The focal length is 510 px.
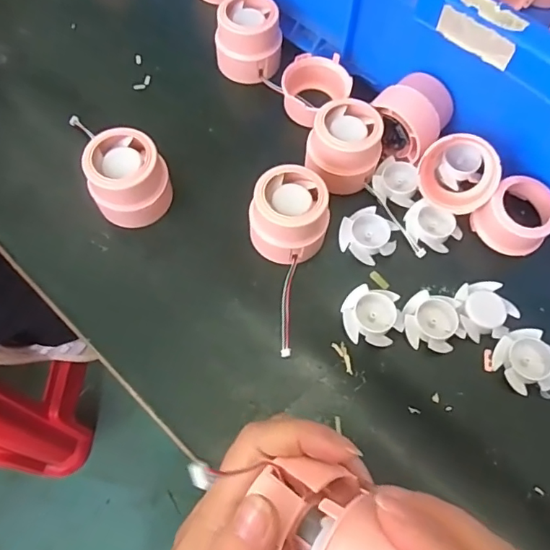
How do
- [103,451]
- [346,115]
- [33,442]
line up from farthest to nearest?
[103,451] → [33,442] → [346,115]

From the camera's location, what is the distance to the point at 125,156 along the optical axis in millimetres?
337

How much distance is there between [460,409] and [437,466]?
0.130 ft

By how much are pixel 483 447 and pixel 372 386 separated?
7.5 centimetres

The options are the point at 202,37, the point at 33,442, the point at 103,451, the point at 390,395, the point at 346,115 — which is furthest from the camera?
the point at 103,451

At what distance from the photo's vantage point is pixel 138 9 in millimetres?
460

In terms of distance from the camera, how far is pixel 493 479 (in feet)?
0.99

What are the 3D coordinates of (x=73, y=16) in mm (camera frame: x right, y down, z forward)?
(-179, -229, 448)

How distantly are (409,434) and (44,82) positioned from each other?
15.34 inches

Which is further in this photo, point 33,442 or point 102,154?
point 33,442

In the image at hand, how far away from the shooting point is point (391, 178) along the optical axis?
0.38m

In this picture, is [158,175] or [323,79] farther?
[323,79]

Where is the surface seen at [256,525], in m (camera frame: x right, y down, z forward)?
(-0.007, 0.089, 0.180)

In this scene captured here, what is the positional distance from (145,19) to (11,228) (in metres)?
0.23

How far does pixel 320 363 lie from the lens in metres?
0.33

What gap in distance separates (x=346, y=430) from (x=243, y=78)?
28.9 centimetres

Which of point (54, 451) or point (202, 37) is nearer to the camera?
point (202, 37)

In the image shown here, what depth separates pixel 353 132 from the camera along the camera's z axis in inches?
14.12

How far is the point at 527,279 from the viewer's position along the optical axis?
360 mm

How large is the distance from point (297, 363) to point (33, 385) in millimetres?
862

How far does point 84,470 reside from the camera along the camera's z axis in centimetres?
100.1

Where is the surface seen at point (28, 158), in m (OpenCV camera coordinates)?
(-0.188, -0.089, 0.385)

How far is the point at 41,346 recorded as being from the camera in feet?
2.69
